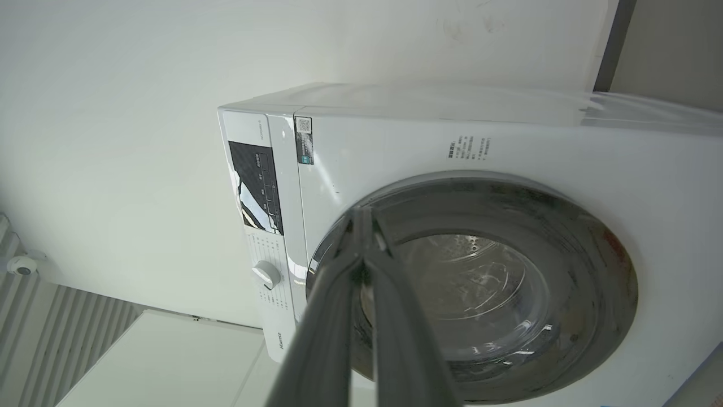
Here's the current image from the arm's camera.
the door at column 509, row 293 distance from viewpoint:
0.51 metres
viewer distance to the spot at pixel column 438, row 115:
0.36 metres
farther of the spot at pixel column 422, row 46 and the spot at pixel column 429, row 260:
The spot at pixel column 422, row 46
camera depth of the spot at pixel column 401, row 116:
0.35 metres
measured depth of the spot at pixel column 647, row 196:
0.34 metres
